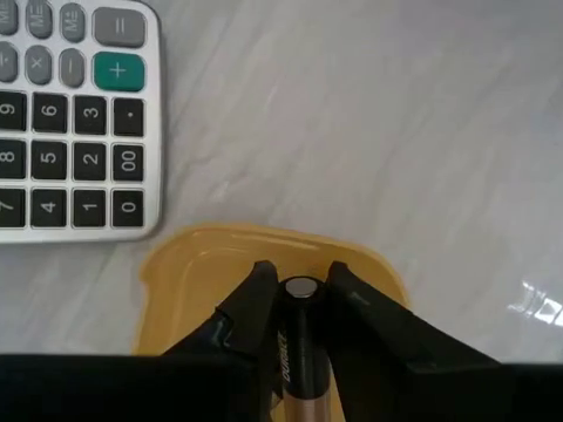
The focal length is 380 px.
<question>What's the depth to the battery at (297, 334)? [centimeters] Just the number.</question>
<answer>9</answer>
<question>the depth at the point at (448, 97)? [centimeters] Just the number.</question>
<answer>22</answer>
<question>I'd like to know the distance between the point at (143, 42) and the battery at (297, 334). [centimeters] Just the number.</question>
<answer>16</answer>
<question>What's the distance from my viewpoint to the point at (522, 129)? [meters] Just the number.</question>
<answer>0.23</answer>
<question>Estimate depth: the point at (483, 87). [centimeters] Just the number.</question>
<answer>22</answer>
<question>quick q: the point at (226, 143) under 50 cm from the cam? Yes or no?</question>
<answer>Yes</answer>
